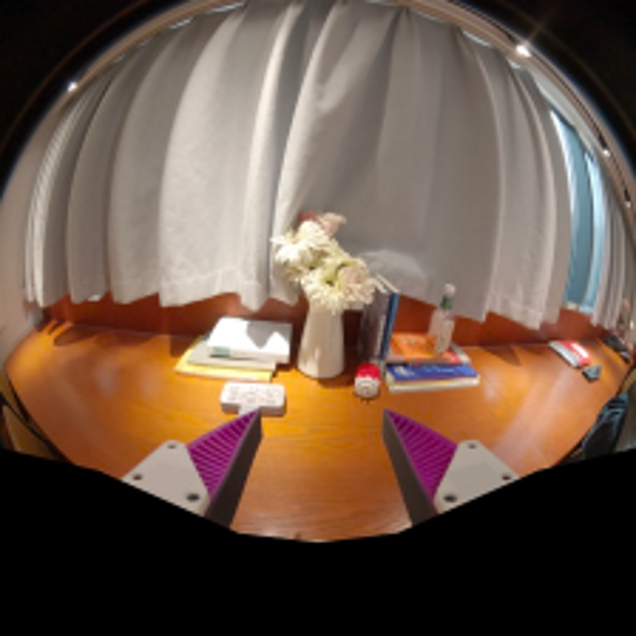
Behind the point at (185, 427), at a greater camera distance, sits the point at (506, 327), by 37.2 cm.
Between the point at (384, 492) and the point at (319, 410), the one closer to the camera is the point at (384, 492).
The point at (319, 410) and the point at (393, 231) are 52.1 cm apart.
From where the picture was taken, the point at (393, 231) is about 66.6 cm away.
